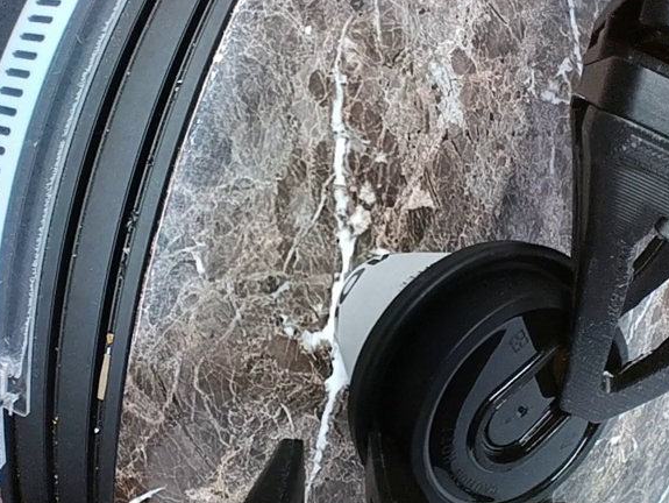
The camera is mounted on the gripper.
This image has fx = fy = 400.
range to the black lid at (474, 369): 0.09 meters
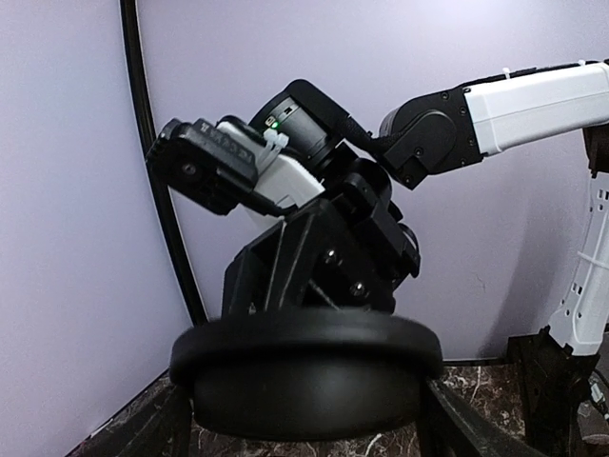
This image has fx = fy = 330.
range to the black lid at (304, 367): 0.07 meters
